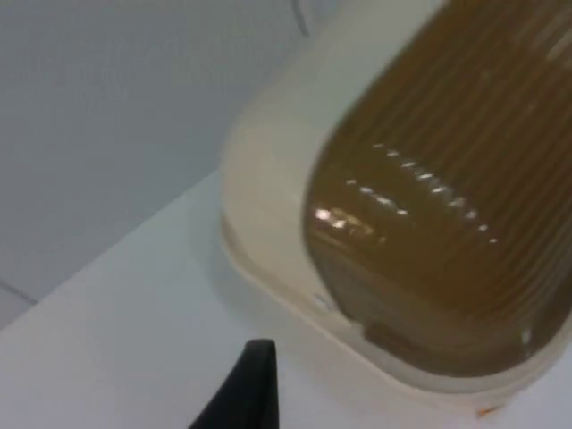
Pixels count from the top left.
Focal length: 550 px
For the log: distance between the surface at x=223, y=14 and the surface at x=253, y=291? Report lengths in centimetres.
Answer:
About 25.8 cm, straight-line.
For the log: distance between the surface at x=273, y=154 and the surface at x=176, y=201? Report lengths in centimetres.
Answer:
About 33.2 cm, straight-line.
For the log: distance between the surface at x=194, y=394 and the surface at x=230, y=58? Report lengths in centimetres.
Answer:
About 31.9 cm, straight-line.
